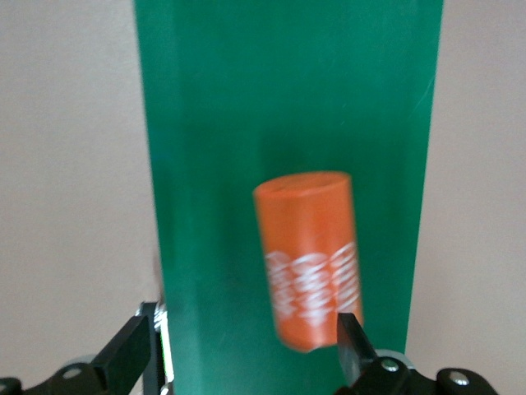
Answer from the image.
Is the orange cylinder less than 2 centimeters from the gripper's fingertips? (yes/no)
no
